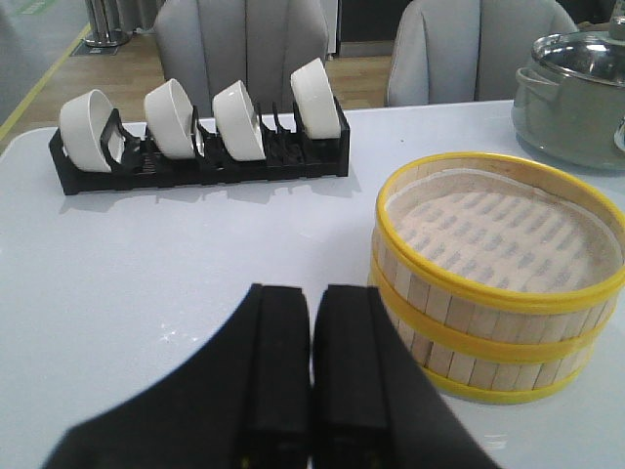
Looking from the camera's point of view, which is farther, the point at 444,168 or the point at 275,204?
the point at 275,204

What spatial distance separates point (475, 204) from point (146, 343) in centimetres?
35.0

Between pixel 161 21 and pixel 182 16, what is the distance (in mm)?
56

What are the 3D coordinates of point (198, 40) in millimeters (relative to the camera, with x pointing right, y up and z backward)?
(-328, 492, -1378)

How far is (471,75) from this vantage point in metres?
1.068

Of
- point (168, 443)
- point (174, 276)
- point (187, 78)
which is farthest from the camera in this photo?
point (187, 78)

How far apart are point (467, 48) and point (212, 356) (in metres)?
1.087

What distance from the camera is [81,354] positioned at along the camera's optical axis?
45.1 centimetres

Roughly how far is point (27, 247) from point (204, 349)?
0.585 meters

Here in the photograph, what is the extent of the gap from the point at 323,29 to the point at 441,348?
3.580 feet

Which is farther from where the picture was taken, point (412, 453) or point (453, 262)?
point (453, 262)

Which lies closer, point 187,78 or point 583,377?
point 583,377

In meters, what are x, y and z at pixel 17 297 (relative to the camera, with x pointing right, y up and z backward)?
(-0.312, -0.089, -0.508)

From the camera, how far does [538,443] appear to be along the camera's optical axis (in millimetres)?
387

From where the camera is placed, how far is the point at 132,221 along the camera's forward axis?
2.032ft

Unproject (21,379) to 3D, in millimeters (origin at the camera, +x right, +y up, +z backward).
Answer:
(-259, -148, -428)

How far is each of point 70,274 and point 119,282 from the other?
6.0cm

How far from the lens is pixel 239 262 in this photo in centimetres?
55.8

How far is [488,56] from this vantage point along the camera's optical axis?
1.055 meters

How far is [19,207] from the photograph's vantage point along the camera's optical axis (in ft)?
2.099

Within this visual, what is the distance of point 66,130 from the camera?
626 millimetres

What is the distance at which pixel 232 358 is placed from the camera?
8.3 centimetres

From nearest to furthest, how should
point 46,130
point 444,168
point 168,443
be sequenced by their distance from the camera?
point 168,443 → point 444,168 → point 46,130
